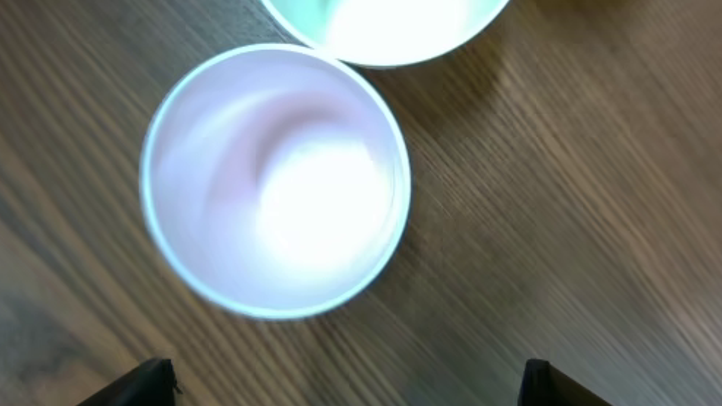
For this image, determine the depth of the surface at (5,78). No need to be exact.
Its depth is about 22 cm.

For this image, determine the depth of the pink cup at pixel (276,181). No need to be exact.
Its depth is about 22 cm.

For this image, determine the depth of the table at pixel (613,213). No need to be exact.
Its depth is about 22 cm.

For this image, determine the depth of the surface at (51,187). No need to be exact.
Its depth is about 22 cm.

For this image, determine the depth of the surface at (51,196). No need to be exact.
Its depth is about 22 cm.

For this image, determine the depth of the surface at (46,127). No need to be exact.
Its depth is about 22 cm.

